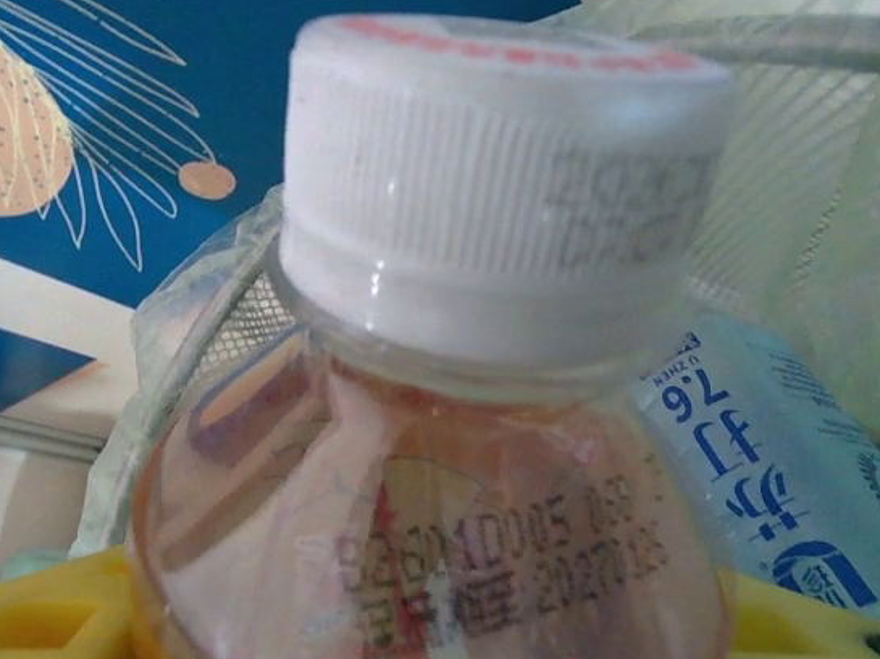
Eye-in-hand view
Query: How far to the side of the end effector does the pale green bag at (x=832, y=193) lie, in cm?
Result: right 8.4 centimetres
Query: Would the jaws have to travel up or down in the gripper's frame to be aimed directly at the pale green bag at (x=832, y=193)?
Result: up
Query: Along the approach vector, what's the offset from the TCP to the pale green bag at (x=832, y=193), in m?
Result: approx. 0.050 metres
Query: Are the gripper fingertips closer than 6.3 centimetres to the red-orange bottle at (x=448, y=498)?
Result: yep
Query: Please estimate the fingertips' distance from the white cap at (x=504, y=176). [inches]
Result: approx. 2.5 inches
